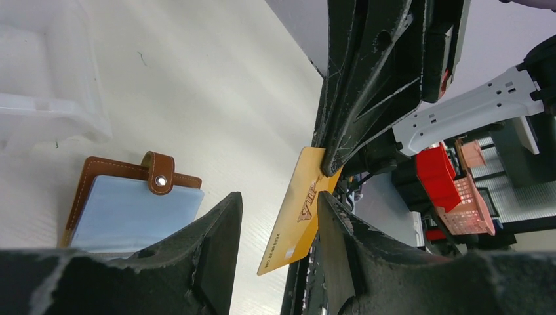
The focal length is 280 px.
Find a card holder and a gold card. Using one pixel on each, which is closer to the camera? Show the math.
Card holder: pixel (153, 172), depth ≈ 23.3 cm
Gold card: pixel (296, 226), depth ≈ 17.8 cm
Comparison: 17.8 < 23.3
Answer: gold card
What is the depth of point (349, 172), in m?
0.589
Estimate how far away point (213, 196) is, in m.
0.337
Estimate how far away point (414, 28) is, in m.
0.150
